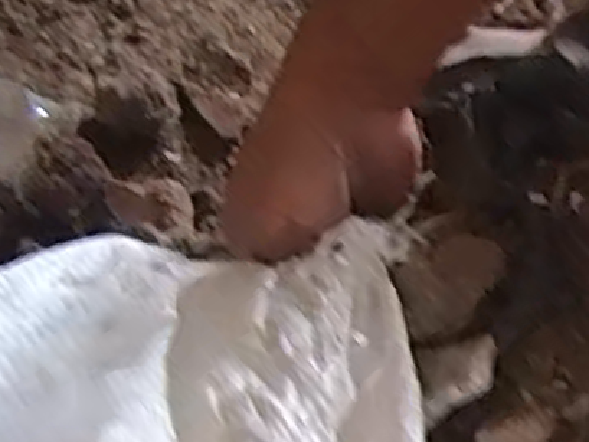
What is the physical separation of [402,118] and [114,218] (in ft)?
0.63

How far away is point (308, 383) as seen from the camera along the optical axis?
348 mm

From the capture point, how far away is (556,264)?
0.38m

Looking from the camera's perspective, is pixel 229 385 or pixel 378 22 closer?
pixel 229 385

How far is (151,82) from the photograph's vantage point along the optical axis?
0.62 m

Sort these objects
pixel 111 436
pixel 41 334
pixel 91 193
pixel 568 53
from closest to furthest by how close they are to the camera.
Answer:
pixel 111 436, pixel 41 334, pixel 91 193, pixel 568 53

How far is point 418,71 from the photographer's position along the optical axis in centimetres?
42.0

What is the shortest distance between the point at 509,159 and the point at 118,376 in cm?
19.7

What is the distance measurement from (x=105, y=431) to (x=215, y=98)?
15.05 inches

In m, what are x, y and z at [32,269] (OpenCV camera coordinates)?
(-0.105, 0.020, 0.396)

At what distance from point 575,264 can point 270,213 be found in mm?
119

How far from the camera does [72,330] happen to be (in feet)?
1.13

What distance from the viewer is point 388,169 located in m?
0.42

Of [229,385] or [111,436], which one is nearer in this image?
[111,436]

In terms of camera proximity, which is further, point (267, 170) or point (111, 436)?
point (267, 170)

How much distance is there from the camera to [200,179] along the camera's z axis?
2.073ft

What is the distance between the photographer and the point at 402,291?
38.6cm

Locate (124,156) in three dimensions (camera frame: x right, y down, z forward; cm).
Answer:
(-10.7, -4.1, 62.3)

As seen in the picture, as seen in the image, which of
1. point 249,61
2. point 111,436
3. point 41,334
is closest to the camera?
point 111,436

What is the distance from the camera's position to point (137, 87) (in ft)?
2.02

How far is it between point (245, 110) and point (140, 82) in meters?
0.07

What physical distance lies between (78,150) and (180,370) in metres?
0.24

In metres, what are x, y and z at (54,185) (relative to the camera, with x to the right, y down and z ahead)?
(-0.135, -0.020, 0.556)
